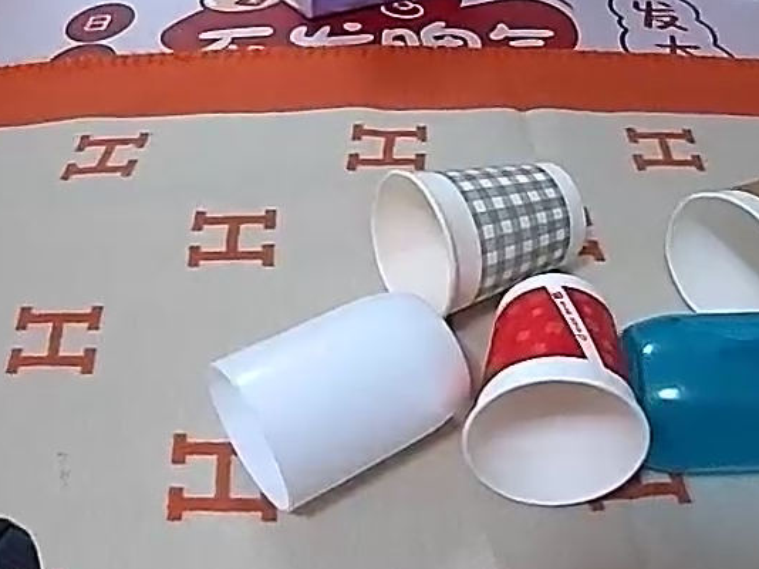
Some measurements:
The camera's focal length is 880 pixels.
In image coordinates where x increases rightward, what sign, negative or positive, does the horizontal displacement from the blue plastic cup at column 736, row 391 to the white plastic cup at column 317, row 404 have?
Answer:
negative
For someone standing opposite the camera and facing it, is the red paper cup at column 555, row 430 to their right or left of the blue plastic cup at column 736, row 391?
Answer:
right
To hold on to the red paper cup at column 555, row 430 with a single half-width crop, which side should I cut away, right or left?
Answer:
left
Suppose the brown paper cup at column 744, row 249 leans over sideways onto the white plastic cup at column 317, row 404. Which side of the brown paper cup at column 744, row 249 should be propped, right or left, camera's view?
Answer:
left
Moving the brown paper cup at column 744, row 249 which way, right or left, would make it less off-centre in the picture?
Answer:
left
